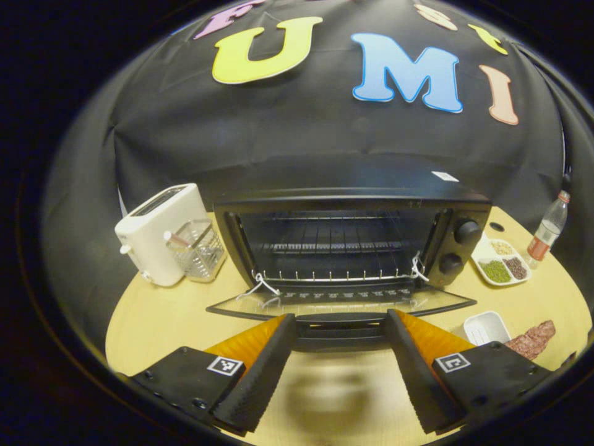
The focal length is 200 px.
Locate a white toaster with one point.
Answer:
(156, 232)

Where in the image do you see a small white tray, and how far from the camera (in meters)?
(484,327), 0.140 meters

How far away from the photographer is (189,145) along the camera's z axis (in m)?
0.517

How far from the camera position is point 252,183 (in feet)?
0.837

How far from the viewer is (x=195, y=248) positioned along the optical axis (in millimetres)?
313

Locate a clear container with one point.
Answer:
[197,248]

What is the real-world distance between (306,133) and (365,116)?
0.163 metres

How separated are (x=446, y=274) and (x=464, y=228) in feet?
0.273

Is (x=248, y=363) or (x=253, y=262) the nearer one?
(x=248, y=363)

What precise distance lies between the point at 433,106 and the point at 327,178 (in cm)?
46.4

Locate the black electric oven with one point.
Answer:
(348, 235)

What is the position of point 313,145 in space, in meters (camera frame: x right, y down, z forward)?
(0.036, -0.232, 0.489)

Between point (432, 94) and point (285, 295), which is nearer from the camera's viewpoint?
point (285, 295)

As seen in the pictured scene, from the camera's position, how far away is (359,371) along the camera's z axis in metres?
0.159

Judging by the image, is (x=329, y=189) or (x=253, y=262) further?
(x=253, y=262)

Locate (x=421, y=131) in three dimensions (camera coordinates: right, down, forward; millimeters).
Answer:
(327, -297, 410)

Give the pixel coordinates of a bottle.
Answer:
(549, 232)

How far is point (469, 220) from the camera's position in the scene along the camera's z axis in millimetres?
164

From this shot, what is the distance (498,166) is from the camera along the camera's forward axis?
15.29 inches

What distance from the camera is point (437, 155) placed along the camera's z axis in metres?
0.438

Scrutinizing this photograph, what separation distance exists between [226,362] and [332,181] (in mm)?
220

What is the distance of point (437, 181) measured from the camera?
0.674 feet
